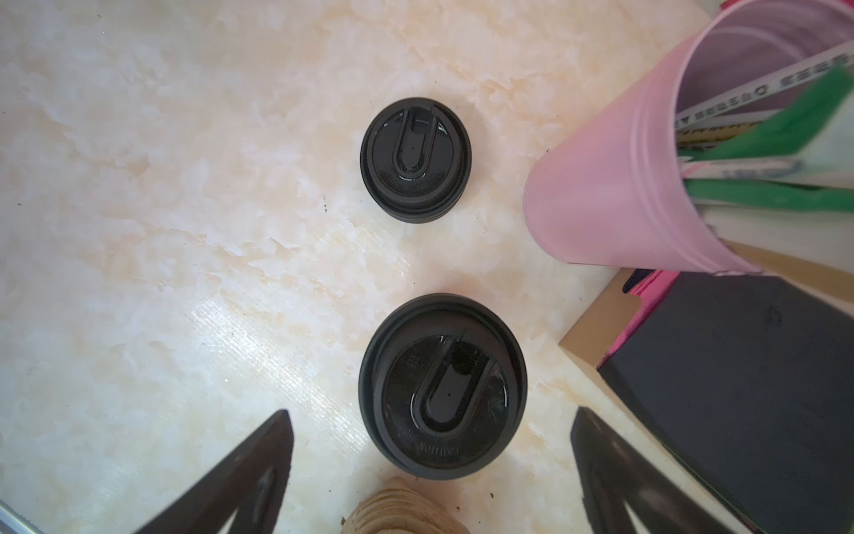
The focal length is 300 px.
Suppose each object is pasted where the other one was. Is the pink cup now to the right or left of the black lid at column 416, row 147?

left

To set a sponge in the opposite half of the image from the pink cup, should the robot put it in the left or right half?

left

